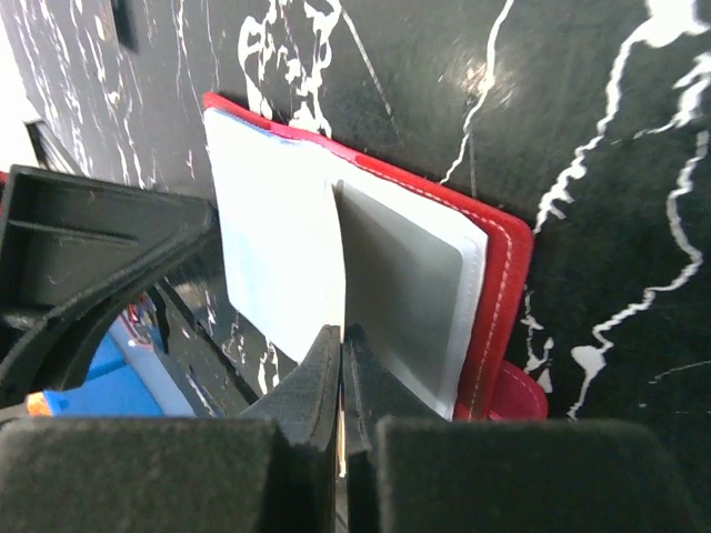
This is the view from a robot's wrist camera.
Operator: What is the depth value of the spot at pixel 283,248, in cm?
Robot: The spot at pixel 283,248 appears at a camera distance of 18.9 cm.
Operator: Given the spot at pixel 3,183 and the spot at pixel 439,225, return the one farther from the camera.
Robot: Of the spot at pixel 3,183 and the spot at pixel 439,225, the more remote from the camera is the spot at pixel 3,183.
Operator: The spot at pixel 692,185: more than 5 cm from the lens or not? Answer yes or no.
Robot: yes
